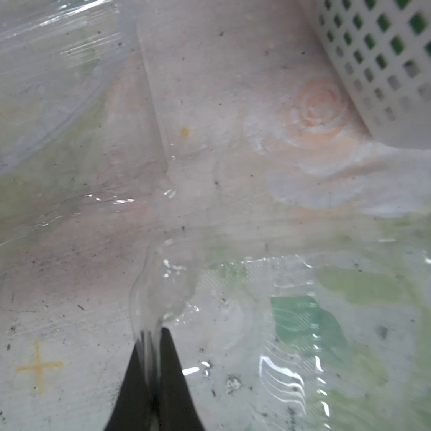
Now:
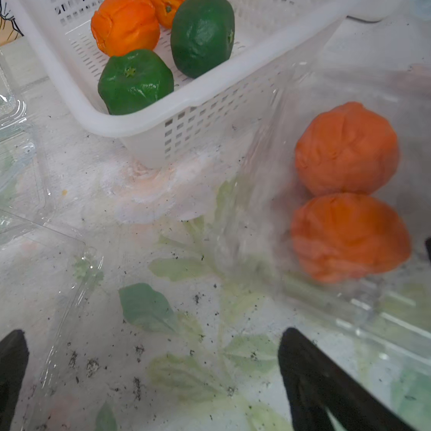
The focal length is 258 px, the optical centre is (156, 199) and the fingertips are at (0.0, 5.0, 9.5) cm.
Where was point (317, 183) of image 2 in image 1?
out of view
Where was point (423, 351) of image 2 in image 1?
out of view
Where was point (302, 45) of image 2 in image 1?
out of view
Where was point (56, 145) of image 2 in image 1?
[167, 41]
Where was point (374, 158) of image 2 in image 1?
out of view
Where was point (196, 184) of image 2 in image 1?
[406, 160]
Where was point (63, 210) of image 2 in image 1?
[184, 161]
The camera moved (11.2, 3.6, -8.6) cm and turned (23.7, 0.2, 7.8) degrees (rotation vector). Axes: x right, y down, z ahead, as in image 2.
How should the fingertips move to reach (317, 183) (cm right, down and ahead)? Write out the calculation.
Same point in image 1: out of view, so can't triangulate
Depth by eye ≈ 19.9 cm
Right of the camera = (x - centre x) * depth / focal length = (317 - 156) * 19.9 / 258 = 12.4 cm
Down from the camera = (y - centre y) * depth / focal length = (183 - 199) * 19.9 / 258 = -1.2 cm
Offset = (right, down, depth) - fingertips = (12.4, -1.2, 19.9) - (0.0, 5.0, 9.5) = (12.4, -6.2, 10.4) cm
Between the fingers? no
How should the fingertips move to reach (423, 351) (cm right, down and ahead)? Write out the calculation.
Same point in image 1: out of view, so can't triangulate
Depth by eye ≈ 16.1 cm
Right of the camera ≈ 16.7 cm
Down from the camera ≈ 8.9 cm
Offset = (right, down, depth) - fingertips = (16.7, 8.9, 16.1) - (0.0, 5.0, 9.5) = (16.7, 3.9, 6.6) cm
Between the fingers? no
